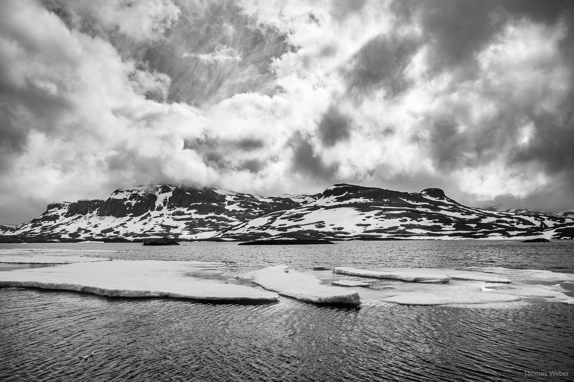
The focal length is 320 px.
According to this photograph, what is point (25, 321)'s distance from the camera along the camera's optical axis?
20219 millimetres

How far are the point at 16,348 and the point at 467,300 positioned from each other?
1140 inches

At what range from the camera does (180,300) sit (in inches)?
1060

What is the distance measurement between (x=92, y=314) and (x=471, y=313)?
1016 inches

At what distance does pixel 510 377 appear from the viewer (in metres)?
12.7

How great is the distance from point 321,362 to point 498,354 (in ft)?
27.0

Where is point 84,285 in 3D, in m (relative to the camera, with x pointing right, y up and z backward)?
(-19.25, -8.98, -30.86)

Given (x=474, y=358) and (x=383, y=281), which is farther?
(x=383, y=281)

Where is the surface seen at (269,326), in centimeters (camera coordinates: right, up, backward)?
(-104, -811, -1945)

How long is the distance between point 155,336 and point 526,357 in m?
18.1

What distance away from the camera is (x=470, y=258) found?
74938 millimetres

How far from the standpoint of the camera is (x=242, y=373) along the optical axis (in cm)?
1314

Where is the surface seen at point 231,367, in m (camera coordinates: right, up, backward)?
(-2.37, -7.47, -13.75)

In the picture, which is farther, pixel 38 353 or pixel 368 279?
pixel 368 279

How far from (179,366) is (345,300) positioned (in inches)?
579

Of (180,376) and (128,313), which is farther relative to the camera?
(128,313)

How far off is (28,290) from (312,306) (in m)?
27.4

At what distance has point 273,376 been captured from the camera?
1298 cm

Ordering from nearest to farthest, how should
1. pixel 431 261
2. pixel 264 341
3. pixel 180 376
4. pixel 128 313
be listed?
1. pixel 180 376
2. pixel 264 341
3. pixel 128 313
4. pixel 431 261

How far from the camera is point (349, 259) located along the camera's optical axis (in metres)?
75.7

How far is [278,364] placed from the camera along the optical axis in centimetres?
1412

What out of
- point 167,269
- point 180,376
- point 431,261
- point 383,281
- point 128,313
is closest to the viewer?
point 180,376

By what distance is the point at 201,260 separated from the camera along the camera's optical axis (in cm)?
7625
